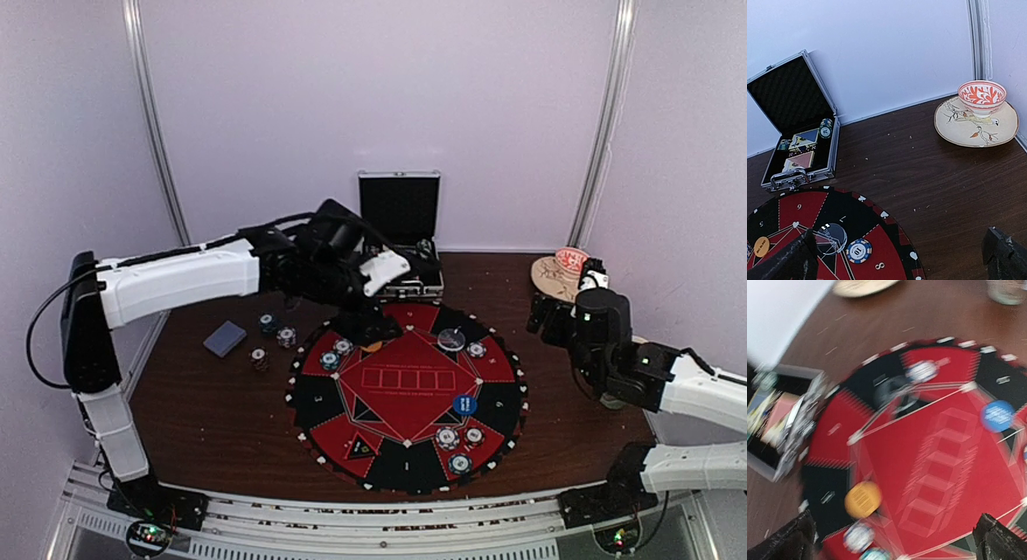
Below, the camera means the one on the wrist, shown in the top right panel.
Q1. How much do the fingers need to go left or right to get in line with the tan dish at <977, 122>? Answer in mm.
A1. right by 178 mm

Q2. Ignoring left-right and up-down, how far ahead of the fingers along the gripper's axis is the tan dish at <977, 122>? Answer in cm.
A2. about 34.4 cm

